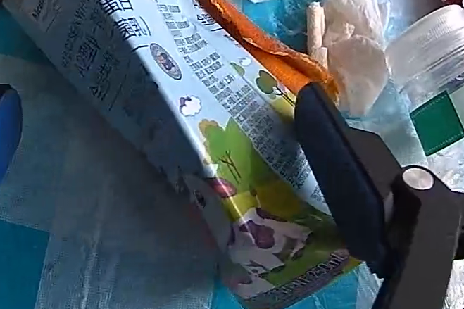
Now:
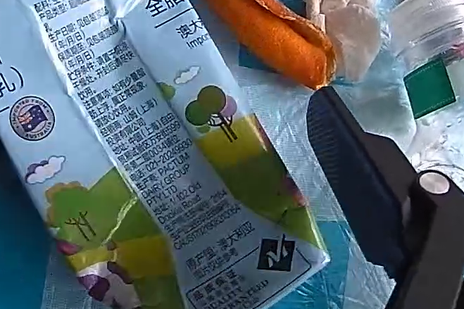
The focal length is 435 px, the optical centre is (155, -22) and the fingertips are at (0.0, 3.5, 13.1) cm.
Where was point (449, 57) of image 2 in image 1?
[458, 84]
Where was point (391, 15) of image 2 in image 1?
[396, 44]
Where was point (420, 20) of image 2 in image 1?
[424, 48]
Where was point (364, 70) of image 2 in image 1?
[369, 104]
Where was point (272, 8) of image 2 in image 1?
[261, 44]
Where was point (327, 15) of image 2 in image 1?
[330, 48]
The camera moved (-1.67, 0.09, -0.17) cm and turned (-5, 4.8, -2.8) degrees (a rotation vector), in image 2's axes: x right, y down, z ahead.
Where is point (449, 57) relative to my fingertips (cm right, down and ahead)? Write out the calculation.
Same point in image 1: (458, 84)
Lens distortion: significant, but it mostly cancels in the depth
Without the rotation = (458, 84) rotated by (5, -4.8, 2.8) degrees = (398, 53)
Shift in x = 398 - 449 = -51 px
Pixels from centre = 398 - 155 = 243 px
Depth = (focal length × move right - pixels from centre × move ahead) / shift = (435 × (-1.67) - 243 × (-0.17)) / (-51) = (-726.45 - (-41.31)) / (-51) = -685.14 / (-51) = 13.4 cm
Right of the camera ≈ 11.0 cm
Down from the camera ≈ 3.0 cm
Offset = (right, down, depth) - fingertips = (11.0, 3.0, 13.4) - (0.0, 3.5, 13.1) = (11.0, -0.5, 0.3) cm
Between the fingers? no
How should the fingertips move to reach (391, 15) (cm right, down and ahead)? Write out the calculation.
Same point in image 1: (396, 44)
Lens distortion: significant, but it mostly cancels in the depth
Without the rotation = (396, 44) rotated by (5, -4.8, 2.8) degrees = (346, 14)
Shift in x = 346 - 391 = -45 px
Pixels from centre = 346 - 155 = 191 px
Depth = (focal length × move right - pixels from centre × move ahead) / shift = (435 × (-1.67) - 191 × (-0.17)) / (-45) = (-726.45 - (-32.47)) / (-45) = -693.98 / (-45) = 15.4 cm
Right of the camera ≈ 9.4 cm
Down from the camera ≈ 1.5 cm
Offset = (right, down, depth) - fingertips = (9.4, 1.5, 15.4) - (0.0, 3.5, 13.1) = (9.4, -2.0, 2.3) cm
Between the fingers? no
